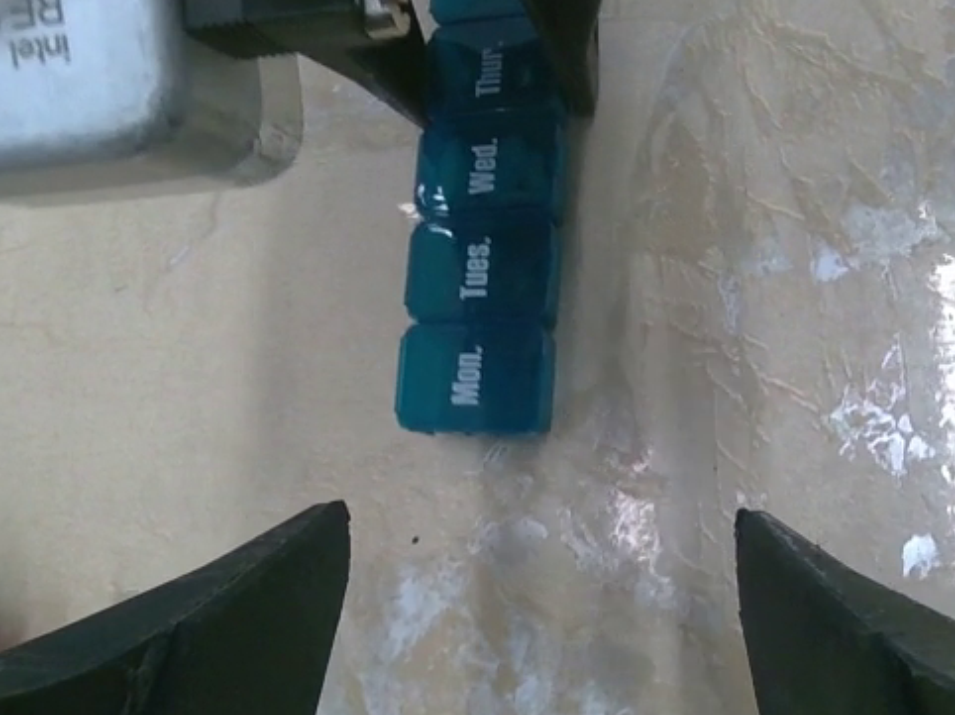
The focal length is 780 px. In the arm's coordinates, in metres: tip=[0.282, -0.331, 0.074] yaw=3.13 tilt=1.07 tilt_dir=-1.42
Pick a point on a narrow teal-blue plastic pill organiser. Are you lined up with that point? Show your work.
Narrow teal-blue plastic pill organiser: pixel (484, 252)
Where the gripper would land, going straight down: (611, 542)
Error right in the picture: about -0.027 m
Error up in the picture: about 0.073 m
Picture right, in the arm's axes = (cos(yaw), sin(yaw)) = (cos(3.13), sin(3.13)) = (-1.000, 0.012)
Picture up, in the arm's axes = (-sin(yaw), cos(yaw)) = (-0.012, -1.000)
Move = error right * picture right + error up * picture up = -0.027 * (-1.000, 0.012) + 0.073 * (-0.012, -1.000) = (0.026, -0.073) m
Target = tip + move = (0.282, -0.331) + (0.026, -0.073) = (0.308, -0.404) m
Length of the move = sqrt(0.026^2 + (-0.073)^2) = 0.077 m
Lined up (within 0.02 m)? 0.077 >= 0.02, so no
